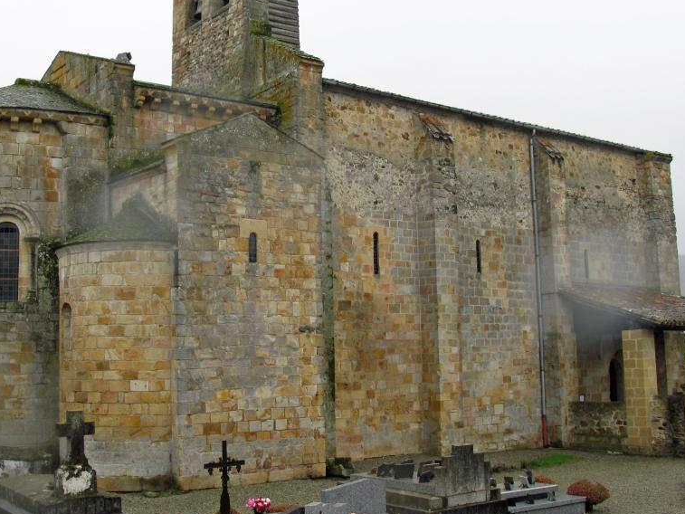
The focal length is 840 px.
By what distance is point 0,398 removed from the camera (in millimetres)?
15917

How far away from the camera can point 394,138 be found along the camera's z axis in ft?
66.8

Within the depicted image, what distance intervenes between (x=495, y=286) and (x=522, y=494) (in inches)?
358

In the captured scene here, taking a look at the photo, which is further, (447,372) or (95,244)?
(447,372)

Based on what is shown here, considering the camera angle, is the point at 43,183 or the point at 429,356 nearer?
the point at 43,183

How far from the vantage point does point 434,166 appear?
66.7ft

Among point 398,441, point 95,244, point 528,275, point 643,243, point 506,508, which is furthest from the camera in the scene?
point 643,243

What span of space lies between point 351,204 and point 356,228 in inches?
22.7

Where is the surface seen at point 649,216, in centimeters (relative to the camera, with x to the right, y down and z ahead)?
(991, -132, 2756)

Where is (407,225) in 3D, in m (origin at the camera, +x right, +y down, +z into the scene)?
(1.58, -0.77, 20.44)

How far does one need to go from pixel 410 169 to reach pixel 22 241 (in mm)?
9278

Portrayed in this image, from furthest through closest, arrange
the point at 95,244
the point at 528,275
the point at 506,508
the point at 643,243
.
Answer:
the point at 643,243, the point at 528,275, the point at 95,244, the point at 506,508

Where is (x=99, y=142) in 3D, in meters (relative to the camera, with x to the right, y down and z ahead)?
(-5.08, -2.39, 17.15)

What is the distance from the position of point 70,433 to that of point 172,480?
501 centimetres

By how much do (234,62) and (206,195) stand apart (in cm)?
685

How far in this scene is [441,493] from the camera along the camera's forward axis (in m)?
12.1

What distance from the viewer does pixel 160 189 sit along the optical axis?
51.4 feet

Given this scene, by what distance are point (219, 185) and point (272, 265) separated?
1.92 meters

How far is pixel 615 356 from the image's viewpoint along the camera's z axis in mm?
24686

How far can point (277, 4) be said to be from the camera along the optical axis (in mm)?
21761

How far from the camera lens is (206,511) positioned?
13.2 m

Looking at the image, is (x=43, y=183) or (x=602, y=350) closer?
(x=43, y=183)

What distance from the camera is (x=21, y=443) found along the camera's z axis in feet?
52.2
